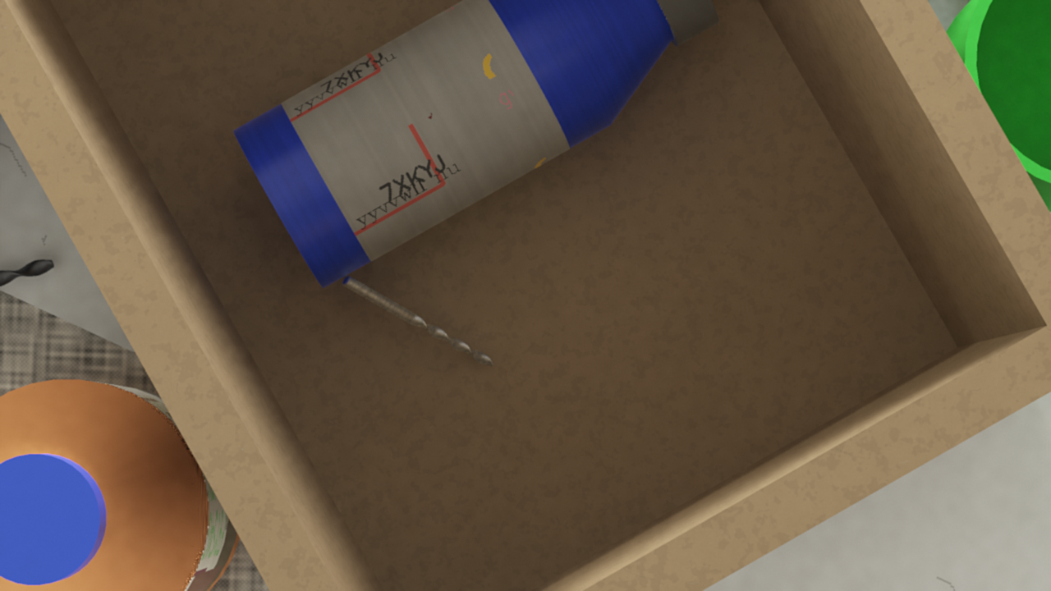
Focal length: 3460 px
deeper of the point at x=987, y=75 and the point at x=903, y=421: the point at x=987, y=75
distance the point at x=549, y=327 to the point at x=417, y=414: 0.044 m
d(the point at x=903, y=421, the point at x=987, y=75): 0.197 m
